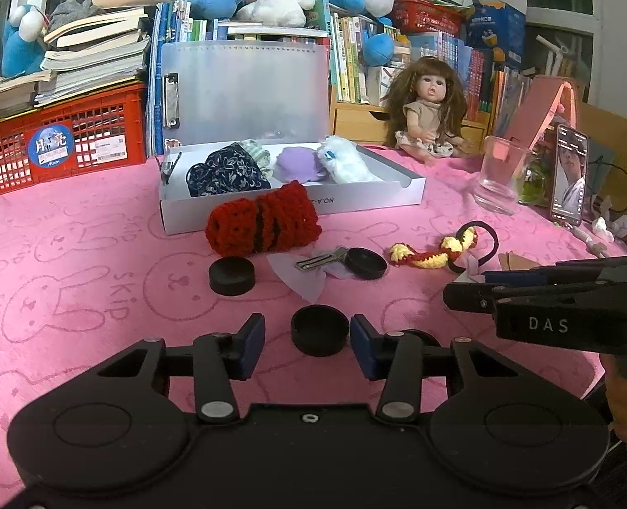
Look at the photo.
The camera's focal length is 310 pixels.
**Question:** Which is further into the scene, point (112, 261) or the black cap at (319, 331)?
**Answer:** Point (112, 261)

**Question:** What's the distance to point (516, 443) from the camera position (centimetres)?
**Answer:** 4.2 centimetres

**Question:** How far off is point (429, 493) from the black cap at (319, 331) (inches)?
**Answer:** 5.4 inches

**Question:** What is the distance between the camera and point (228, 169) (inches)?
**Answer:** 12.6 inches

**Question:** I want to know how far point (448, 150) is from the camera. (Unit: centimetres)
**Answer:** 62.1 centimetres

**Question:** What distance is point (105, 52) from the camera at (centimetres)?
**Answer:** 33.2 centimetres

